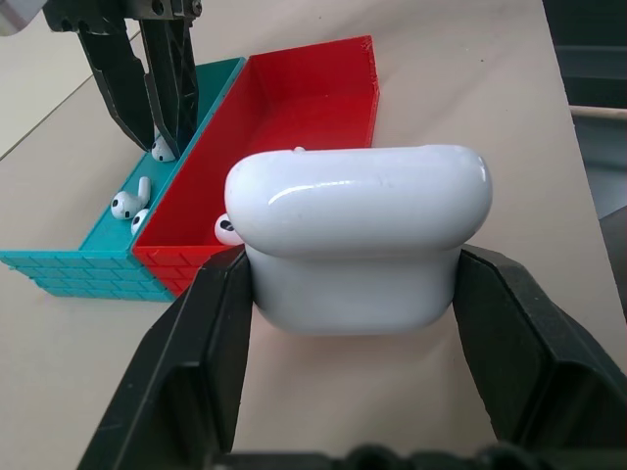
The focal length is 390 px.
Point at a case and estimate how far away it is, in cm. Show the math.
Location: (359, 235)
Edges: (244, 244), (470, 237)
Apparent size = √((470 - 244)² + (244 - 237)²) = 226 px
Real size ≈ 4.3 cm
Distance = focal length · real size / apparent size = 390 · 4.3 / 226 = 7.4 cm
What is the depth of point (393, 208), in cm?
6.9
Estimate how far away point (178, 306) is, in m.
0.071
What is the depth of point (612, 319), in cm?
10.6
